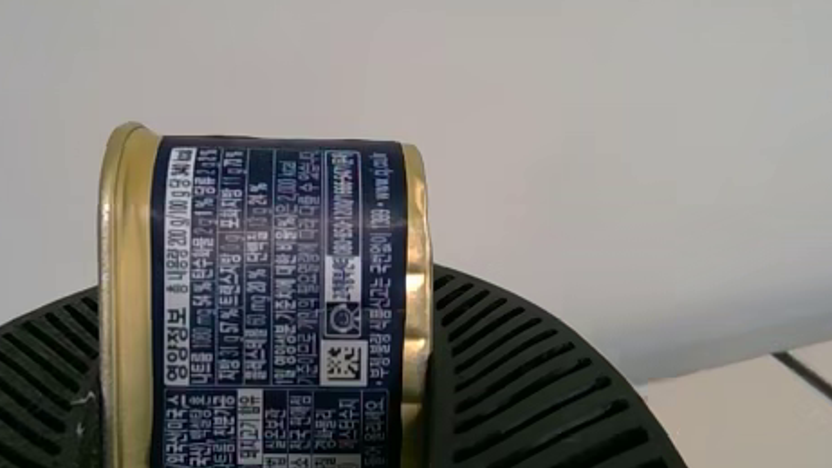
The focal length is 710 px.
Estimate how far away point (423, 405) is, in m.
0.100
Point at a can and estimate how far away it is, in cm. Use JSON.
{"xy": [260, 430], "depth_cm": 9.9}
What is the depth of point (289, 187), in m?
0.099
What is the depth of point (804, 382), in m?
0.574
